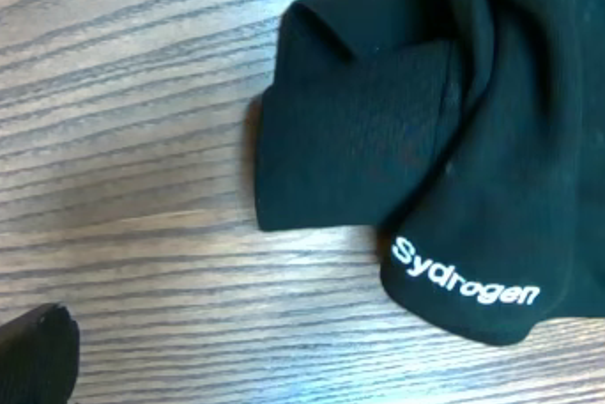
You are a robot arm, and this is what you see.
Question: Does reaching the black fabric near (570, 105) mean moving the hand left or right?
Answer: For the black fabric, it's right.

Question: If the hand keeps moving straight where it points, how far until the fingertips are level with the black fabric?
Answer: Looks like 0.074m.

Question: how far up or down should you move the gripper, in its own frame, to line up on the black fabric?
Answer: Roughly 0.011m up.

